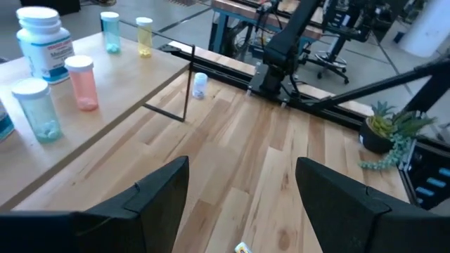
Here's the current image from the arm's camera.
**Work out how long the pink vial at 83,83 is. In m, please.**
0.066 meters

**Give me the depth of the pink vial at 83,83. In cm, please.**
25.5 centimeters

